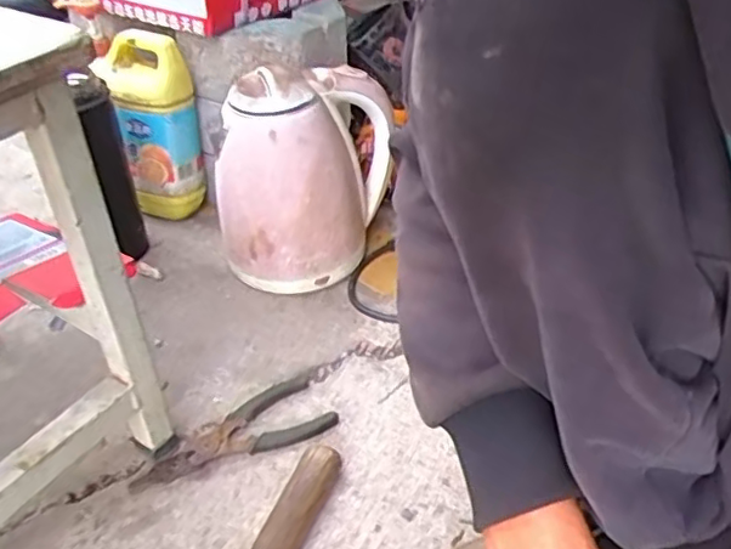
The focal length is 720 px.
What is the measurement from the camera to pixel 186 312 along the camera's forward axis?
778mm

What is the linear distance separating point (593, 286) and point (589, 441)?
88 mm

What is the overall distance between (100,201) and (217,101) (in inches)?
16.77

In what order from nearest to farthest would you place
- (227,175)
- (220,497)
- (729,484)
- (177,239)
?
(729,484) < (220,497) < (227,175) < (177,239)

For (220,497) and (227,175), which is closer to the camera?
(220,497)

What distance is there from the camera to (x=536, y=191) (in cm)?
22.4

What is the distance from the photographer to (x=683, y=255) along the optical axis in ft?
0.702

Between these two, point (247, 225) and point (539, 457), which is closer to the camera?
point (539, 457)

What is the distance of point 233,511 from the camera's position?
574 mm

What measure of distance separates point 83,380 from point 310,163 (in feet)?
1.002

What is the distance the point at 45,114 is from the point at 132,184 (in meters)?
0.441

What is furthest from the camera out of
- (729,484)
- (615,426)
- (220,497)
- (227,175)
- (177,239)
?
(177,239)

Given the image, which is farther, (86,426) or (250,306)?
(250,306)

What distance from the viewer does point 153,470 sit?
0.601 metres

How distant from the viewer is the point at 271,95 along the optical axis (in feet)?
2.341

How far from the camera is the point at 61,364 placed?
719mm

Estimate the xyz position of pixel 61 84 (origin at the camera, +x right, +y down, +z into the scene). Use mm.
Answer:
(-177, -111, 422)

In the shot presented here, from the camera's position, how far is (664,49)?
7.44 inches

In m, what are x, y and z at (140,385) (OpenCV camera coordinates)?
(-0.174, 0.086, 0.560)

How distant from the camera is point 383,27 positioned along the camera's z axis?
0.981 meters

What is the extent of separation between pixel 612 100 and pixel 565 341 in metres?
0.097

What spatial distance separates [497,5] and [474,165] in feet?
0.160

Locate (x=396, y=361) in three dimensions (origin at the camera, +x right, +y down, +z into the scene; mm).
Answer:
(31, 86, 721)
